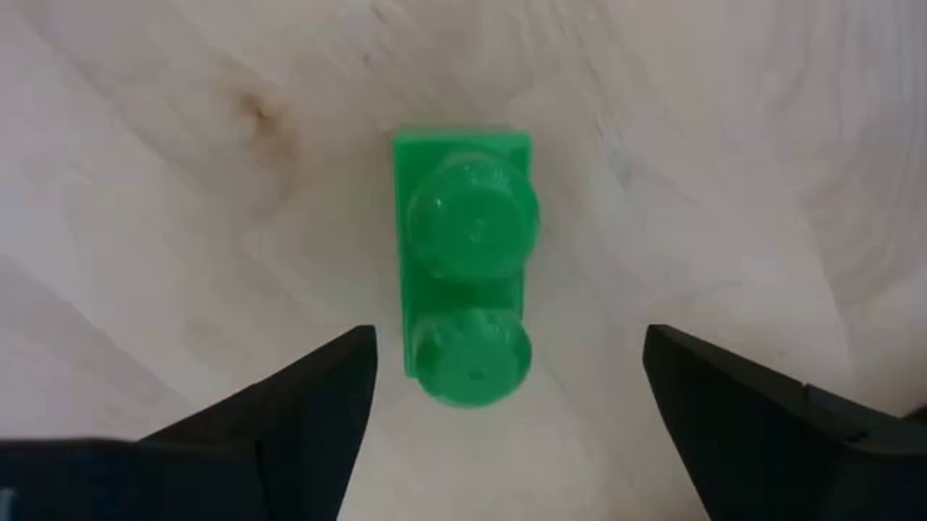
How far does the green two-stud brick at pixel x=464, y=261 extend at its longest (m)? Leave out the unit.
0.062
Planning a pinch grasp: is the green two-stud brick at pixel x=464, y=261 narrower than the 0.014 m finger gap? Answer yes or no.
no
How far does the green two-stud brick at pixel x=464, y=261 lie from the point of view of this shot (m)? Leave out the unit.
0.094
